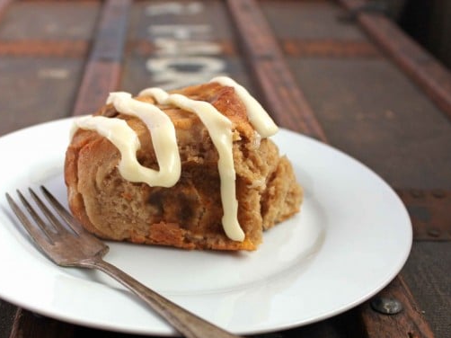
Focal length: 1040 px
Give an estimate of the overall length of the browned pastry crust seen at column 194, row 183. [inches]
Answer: It comes to about 3.9 in.
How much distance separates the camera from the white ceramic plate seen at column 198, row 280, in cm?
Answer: Somewhere near 43.5 cm.
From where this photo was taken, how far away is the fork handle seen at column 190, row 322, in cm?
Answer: Looks like 38.2 cm.
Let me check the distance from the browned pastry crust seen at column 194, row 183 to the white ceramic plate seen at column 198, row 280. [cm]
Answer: ~4.7 cm
